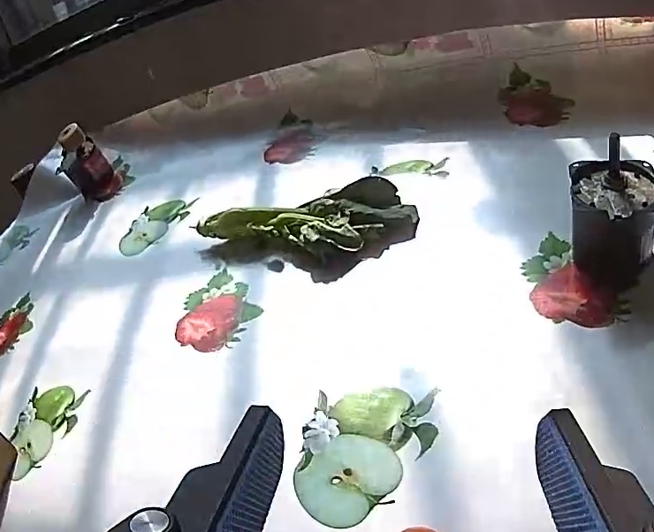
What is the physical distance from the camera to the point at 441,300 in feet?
1.161

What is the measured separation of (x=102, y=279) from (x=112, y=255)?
0.127ft

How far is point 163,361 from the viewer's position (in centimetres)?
39.1

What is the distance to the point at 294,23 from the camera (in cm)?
116.2

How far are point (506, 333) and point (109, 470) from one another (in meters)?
0.276

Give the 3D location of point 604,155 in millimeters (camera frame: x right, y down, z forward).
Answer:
(239, -98, 422)

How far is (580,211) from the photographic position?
31.1 cm

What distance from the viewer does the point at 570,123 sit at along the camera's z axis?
474 mm

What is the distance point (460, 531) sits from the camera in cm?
23.4

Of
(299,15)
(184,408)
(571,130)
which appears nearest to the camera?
(184,408)

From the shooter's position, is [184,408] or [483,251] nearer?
[184,408]

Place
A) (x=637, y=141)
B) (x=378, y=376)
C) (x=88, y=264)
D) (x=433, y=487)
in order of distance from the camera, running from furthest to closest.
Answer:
(x=88, y=264), (x=637, y=141), (x=378, y=376), (x=433, y=487)

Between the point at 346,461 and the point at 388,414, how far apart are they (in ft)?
0.121

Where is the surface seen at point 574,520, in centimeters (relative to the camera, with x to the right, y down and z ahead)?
(4.3, 4.6, 8.2)

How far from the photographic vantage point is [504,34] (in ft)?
1.650

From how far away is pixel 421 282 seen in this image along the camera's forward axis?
1.224 feet

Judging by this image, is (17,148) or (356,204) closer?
(356,204)

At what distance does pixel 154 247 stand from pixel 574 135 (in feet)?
1.373

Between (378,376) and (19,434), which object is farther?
(19,434)

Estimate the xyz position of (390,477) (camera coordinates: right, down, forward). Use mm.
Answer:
(31, 111, 269)

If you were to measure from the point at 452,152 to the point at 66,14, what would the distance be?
1.450 m

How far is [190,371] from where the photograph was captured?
37.4cm

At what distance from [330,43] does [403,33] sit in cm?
16.8
